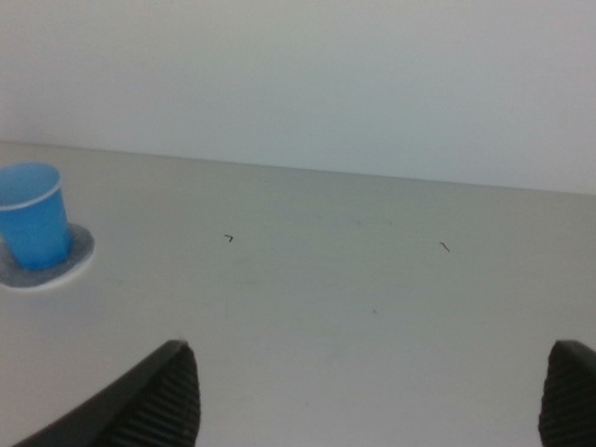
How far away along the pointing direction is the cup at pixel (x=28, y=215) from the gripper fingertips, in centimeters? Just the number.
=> 33.5
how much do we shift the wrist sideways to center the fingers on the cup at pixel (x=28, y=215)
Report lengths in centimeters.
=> left by 26.3
